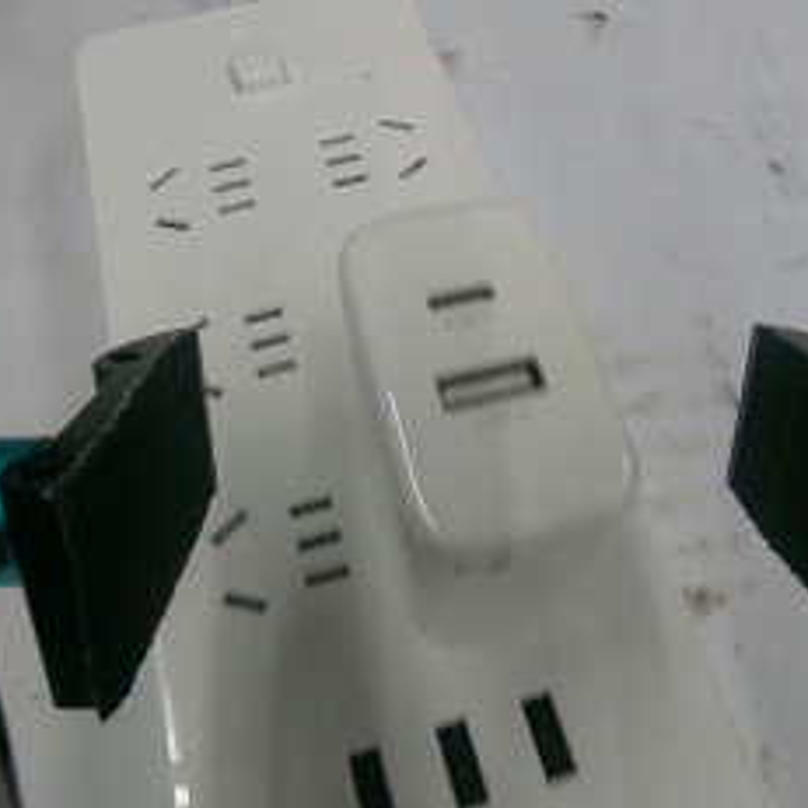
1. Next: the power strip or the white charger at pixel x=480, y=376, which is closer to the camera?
The white charger
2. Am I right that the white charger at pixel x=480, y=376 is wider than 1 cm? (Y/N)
Y
